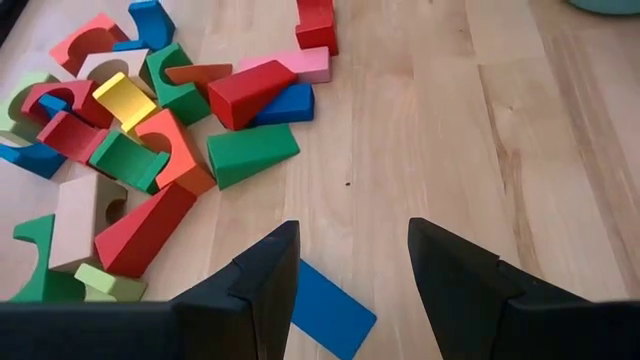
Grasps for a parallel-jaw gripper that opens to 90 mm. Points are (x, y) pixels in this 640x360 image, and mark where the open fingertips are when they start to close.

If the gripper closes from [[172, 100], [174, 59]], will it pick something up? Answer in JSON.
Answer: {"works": true}

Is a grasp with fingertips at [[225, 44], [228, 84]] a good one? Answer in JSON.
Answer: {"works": false, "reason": "misses"}

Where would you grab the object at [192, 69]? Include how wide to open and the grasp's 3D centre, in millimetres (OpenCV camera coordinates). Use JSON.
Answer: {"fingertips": [[188, 61], [189, 86]], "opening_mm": 26, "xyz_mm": [-101, -82, 242]}

